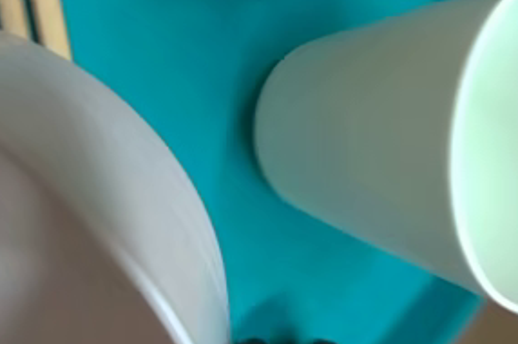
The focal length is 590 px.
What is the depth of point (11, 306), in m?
0.120
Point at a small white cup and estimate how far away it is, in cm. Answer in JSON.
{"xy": [453, 120], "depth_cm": 11.3}
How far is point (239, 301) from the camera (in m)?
0.194
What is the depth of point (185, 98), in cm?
17.6
